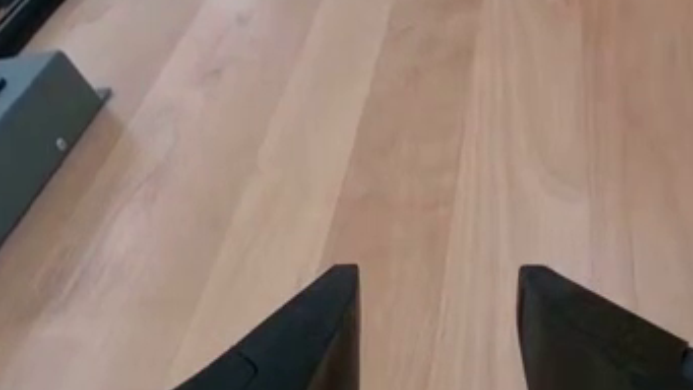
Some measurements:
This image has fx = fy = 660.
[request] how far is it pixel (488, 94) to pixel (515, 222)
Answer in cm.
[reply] approx. 7.0 cm
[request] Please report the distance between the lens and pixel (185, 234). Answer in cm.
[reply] approx. 27.9 cm
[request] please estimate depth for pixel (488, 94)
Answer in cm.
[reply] approx. 26.5 cm
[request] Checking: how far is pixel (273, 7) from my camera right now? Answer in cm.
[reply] approx. 39.0 cm
